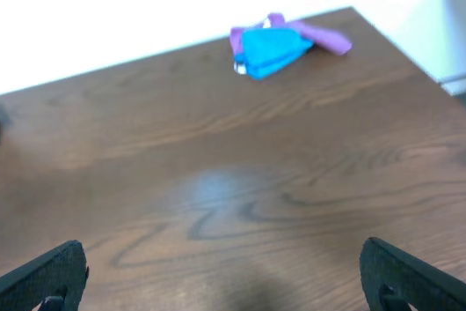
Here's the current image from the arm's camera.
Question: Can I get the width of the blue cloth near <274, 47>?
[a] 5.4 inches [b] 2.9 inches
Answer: a

